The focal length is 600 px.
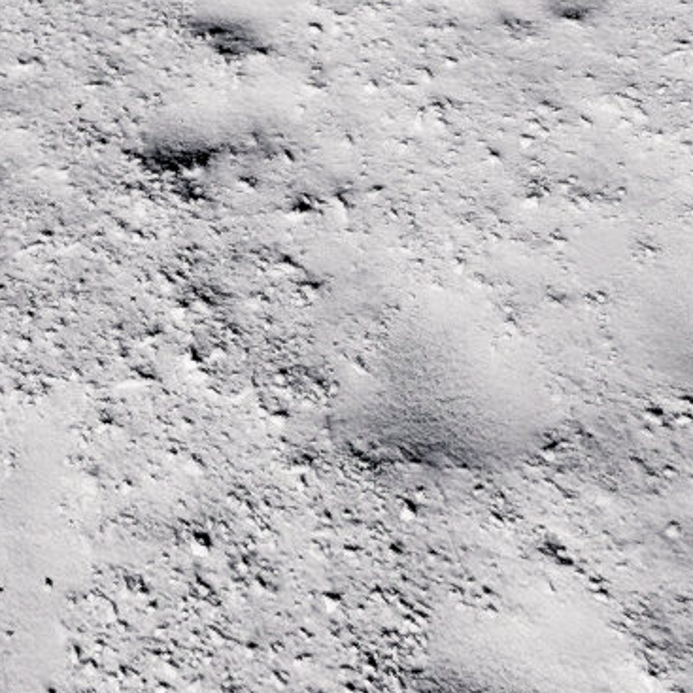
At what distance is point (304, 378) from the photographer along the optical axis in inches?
122

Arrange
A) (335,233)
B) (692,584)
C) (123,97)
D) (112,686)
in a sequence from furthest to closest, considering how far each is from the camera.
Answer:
(123,97) → (335,233) → (692,584) → (112,686)

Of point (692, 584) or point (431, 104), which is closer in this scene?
point (692, 584)

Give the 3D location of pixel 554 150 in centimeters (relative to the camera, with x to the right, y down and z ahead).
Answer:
(119, -116, 367)

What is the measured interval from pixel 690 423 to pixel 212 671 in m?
2.42

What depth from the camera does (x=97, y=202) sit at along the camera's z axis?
345cm

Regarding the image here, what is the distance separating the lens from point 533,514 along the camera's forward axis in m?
2.90

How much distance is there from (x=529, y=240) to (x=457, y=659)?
2088 mm

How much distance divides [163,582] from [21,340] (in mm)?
1494

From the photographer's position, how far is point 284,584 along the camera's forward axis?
2.73m

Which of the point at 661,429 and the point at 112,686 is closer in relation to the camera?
the point at 112,686

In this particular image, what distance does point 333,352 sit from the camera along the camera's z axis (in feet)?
10.3

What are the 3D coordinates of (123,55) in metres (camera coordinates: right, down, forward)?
(-1.56, -2.04, 3.91)

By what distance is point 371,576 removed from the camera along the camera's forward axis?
2.77 meters

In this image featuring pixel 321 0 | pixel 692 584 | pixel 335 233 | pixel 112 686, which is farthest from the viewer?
pixel 321 0

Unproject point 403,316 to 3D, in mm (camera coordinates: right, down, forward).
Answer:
(275, -170, 3243)

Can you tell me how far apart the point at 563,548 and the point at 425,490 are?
614 mm

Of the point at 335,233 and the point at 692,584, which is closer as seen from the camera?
the point at 692,584

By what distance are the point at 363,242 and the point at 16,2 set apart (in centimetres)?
334

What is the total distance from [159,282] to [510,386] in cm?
192

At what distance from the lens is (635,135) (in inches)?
147

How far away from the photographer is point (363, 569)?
2774 millimetres

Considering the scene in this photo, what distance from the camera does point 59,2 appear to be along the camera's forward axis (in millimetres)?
4097
